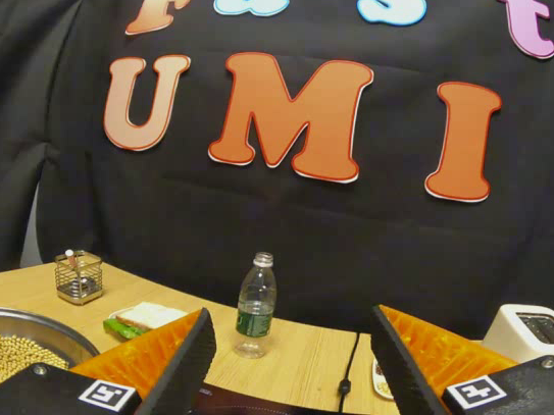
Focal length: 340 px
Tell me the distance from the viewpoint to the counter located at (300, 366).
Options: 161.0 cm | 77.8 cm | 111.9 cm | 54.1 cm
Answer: 54.1 cm
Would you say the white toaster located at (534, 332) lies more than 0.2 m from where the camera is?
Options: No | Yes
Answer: Yes
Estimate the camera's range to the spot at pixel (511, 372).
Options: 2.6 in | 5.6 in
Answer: 2.6 in
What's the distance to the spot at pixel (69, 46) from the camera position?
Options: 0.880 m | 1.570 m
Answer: 0.880 m
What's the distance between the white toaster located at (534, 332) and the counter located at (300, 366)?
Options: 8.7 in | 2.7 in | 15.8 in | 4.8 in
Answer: 15.8 in
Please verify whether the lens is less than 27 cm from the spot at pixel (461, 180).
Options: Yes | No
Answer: No
